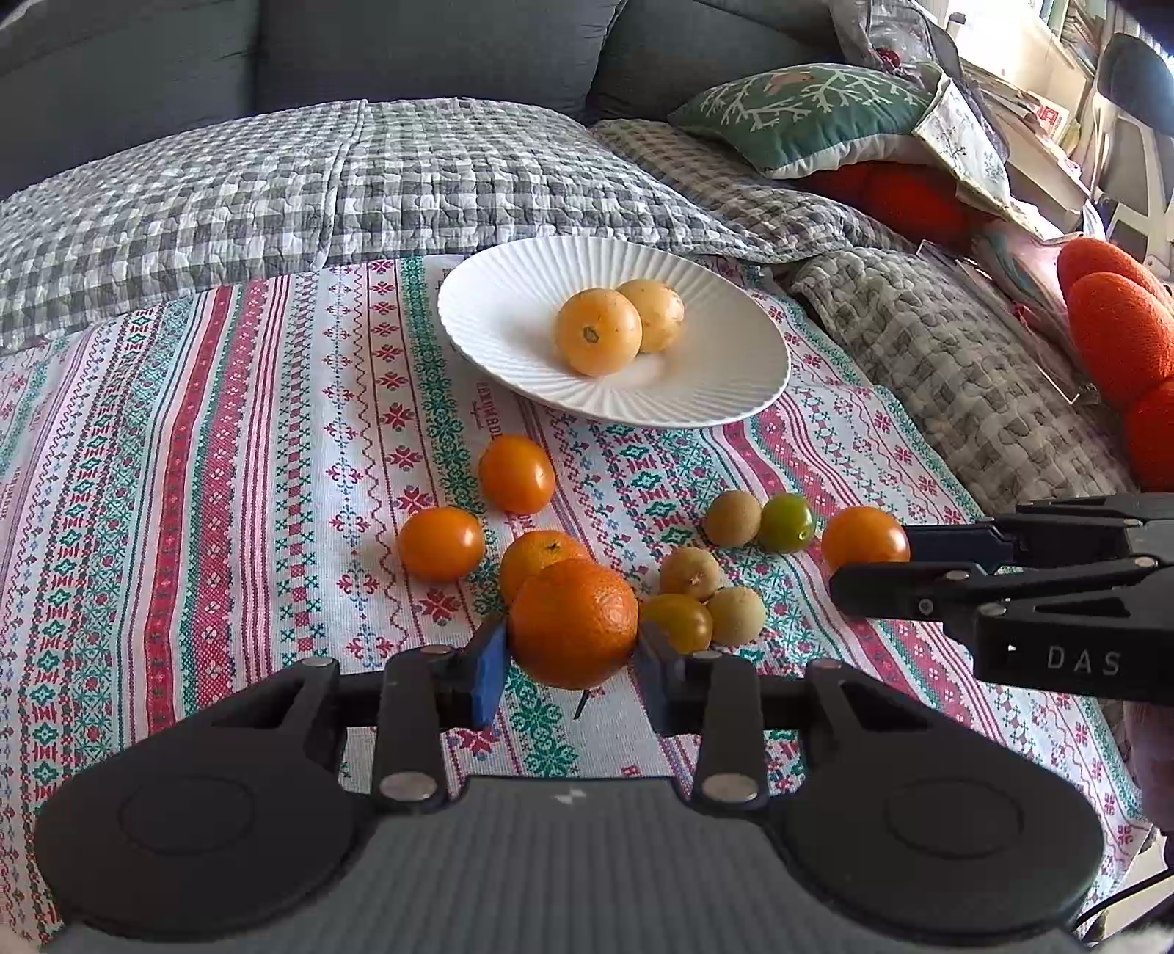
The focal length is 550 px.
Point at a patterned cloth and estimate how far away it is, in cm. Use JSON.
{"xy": [219, 478], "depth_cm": 22.7}
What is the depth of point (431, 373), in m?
0.302
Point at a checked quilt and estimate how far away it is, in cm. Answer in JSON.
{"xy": [293, 191], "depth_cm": 33.8}
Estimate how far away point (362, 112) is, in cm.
57.2
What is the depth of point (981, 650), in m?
0.103
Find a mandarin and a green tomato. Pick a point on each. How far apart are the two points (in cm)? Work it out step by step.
Mandarin: at (573, 624), depth ≈ 13.3 cm
Green tomato: at (787, 523), depth ≈ 24.5 cm
Difference in the image plane ≈ 10.4 cm
Depth difference = 24.5 − 13.3 = 11.2 cm
Straight-line distance = √(difference in the image plane² + depth difference²) = √(10.4² + 11.2²) = 15.3 cm
